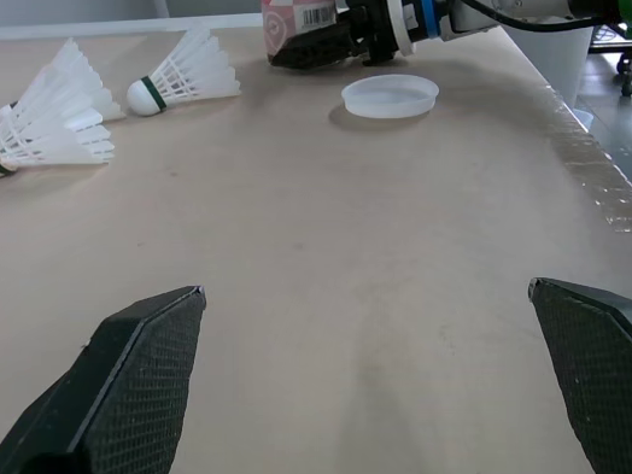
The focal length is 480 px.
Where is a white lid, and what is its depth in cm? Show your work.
Location: (390, 95)
Edge pixels: (343, 96), (436, 96)
Size in the image = 436 − 343 = 93 px
Real size ≈ 6.8 cm
Depth = focal length × real size / size in the image = 480 × 6.8 / 93 = 35.1 cm
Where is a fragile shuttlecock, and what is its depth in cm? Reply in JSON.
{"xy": [70, 60], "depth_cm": 29.7}
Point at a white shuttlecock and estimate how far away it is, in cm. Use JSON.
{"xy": [197, 72], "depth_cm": 35.5}
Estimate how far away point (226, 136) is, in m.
0.325
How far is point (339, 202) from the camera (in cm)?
25.0
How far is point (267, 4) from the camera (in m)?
0.405
